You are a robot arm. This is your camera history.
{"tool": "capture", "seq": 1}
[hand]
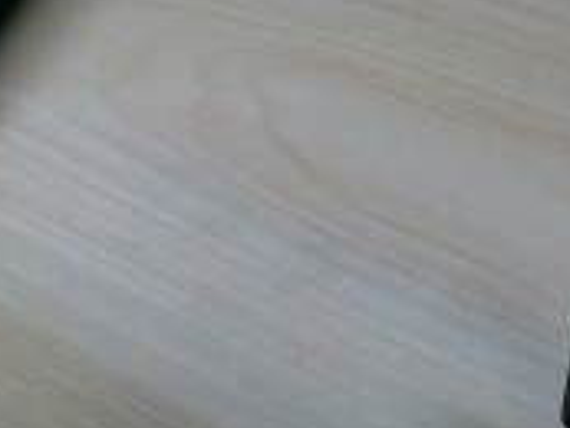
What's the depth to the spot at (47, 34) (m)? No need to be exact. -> 0.16 meters, roughly.
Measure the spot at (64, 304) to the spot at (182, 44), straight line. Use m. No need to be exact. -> approx 0.07 meters
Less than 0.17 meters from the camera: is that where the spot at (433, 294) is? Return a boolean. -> True
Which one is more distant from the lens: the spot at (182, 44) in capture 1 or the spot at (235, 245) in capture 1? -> Farther: the spot at (182, 44) in capture 1
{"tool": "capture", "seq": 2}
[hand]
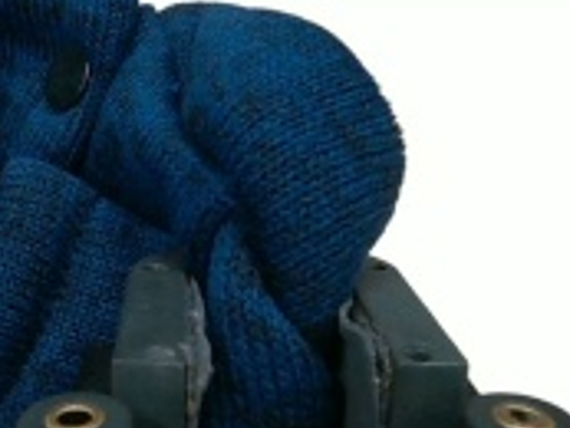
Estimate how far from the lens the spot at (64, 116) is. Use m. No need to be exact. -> The spot at (64, 116) sits about 0.12 meters away.
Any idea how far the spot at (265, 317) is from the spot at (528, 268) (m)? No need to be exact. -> Best guess: 0.19 meters.
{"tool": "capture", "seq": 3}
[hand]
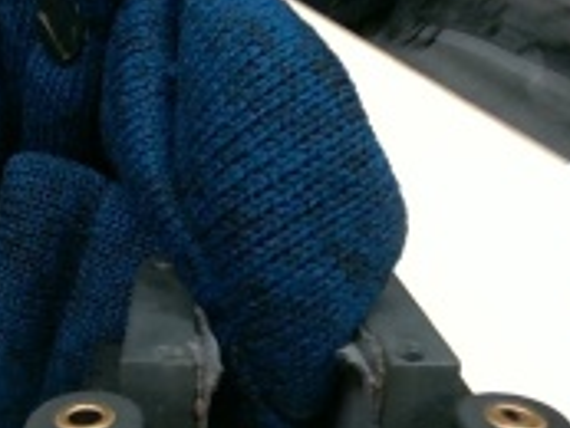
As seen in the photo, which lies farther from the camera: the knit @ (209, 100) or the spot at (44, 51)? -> It would be the spot at (44, 51).
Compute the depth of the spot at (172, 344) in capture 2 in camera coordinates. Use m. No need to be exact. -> Estimated at 0.08 meters.
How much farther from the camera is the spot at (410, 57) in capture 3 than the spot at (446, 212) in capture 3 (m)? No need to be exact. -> About 1.49 meters.
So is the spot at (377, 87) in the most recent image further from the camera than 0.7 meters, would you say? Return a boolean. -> False
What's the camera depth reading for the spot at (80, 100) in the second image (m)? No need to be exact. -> Its depth is about 0.12 meters.
